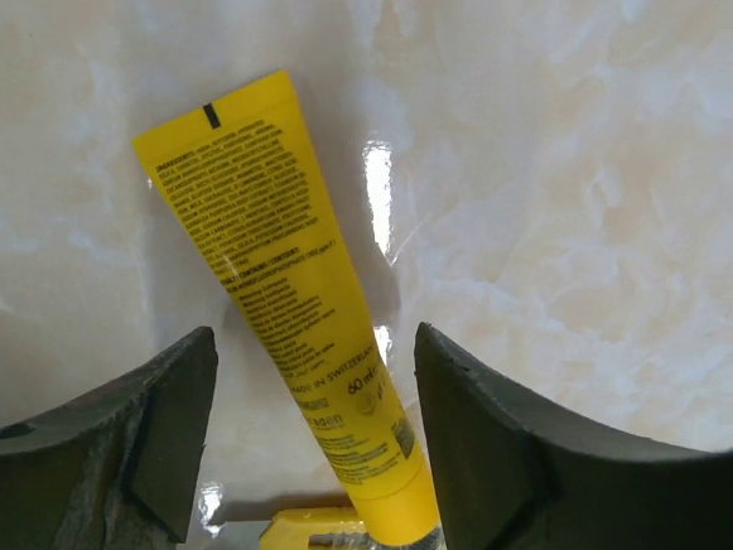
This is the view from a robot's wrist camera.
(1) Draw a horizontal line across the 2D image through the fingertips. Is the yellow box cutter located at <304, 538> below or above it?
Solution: Below
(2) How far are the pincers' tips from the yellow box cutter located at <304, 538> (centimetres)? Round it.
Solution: 8 cm
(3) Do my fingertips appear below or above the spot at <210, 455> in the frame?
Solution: Above
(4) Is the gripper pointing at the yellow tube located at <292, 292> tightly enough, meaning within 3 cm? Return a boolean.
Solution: True
